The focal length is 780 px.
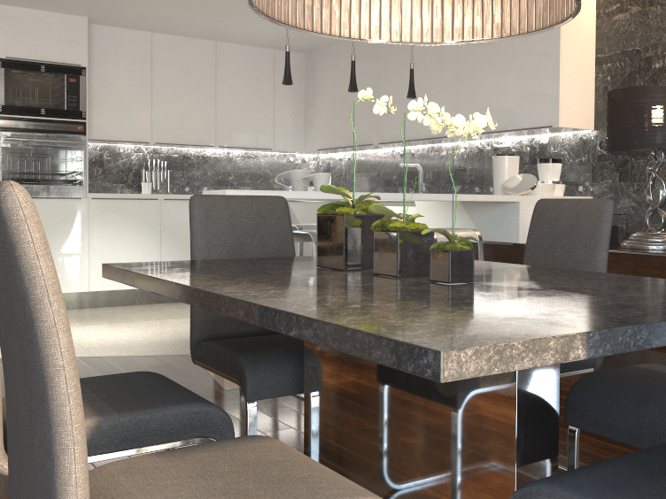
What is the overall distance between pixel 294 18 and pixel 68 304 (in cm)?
552

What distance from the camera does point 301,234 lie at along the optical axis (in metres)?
4.06

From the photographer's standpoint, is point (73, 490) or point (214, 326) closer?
point (73, 490)

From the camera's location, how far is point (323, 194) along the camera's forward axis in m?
4.24

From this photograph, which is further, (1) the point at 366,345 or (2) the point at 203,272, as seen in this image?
(2) the point at 203,272

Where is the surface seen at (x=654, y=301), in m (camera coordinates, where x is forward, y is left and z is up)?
(1.42, -0.61, -0.10)

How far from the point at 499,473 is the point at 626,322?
1.73ft

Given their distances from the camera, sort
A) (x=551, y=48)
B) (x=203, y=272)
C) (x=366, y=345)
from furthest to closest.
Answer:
(x=551, y=48) > (x=203, y=272) > (x=366, y=345)

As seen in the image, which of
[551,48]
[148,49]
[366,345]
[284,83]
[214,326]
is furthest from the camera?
[148,49]

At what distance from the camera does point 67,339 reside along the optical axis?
1004mm

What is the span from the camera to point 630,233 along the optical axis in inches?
197

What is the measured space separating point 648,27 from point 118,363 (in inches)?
153

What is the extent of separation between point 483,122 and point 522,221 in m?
3.28

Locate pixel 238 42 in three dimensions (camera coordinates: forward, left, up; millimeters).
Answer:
(7749, 908, 2031)

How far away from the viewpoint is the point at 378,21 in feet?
6.70

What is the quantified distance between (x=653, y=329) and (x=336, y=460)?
1.17 m

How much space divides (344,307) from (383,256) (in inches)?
23.1

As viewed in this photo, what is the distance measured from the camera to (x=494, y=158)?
5.30 metres

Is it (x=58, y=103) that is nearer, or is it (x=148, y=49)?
(x=58, y=103)

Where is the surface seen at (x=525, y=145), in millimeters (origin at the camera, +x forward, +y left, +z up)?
(5830, -1474, 798)

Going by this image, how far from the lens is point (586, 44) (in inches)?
204

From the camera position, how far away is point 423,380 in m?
1.77

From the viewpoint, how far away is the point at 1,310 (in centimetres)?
117
